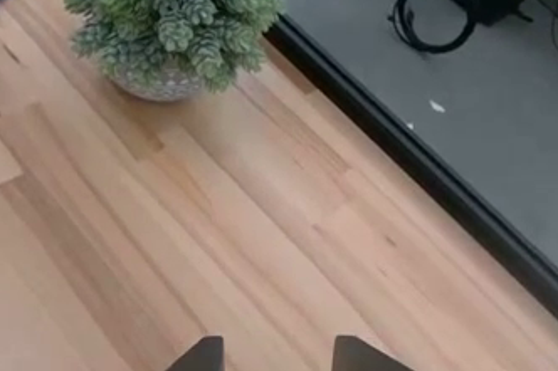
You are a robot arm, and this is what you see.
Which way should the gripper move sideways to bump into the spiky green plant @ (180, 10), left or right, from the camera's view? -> left
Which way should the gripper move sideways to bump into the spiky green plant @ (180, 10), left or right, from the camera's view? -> left
